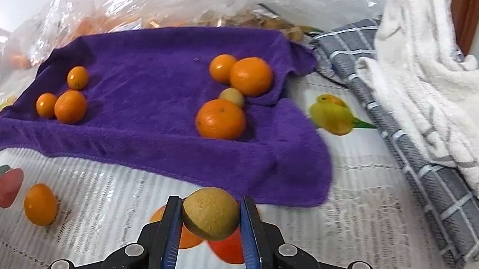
1. Which is less likely to get stuck when fed through a small hole, the purple towel @ (147, 90) or the dull yellow-brown fruit @ (211, 212)?
(A) the purple towel
(B) the dull yellow-brown fruit
B
2. Held up at the same distance, which would hide a smaller area of the wall behind it, the purple towel @ (147, 90) or the dull yellow-brown fruit @ (211, 212)?
(A) the purple towel
(B) the dull yellow-brown fruit
B
